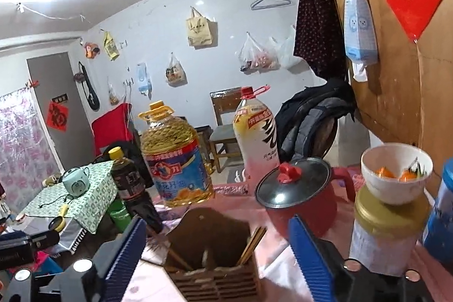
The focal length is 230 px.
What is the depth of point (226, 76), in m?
2.415
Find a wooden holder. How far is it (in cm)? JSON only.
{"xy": [216, 269], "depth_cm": 32.1}
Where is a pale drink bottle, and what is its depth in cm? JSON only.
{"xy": [255, 135], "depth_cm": 53.3}
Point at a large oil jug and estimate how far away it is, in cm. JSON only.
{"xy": [175, 165], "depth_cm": 59.1}
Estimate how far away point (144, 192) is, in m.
0.591
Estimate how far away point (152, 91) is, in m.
2.652
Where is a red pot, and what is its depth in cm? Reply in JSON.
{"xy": [299, 195], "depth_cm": 40.3}
